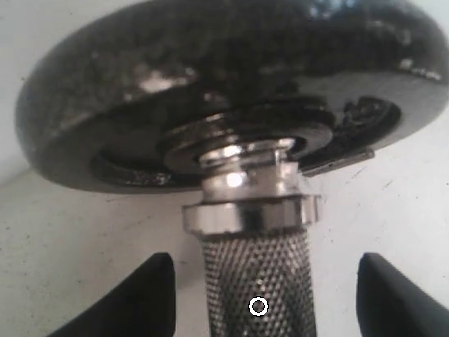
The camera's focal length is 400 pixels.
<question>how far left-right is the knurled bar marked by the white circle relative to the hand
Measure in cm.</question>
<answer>0.2 to the left</answer>
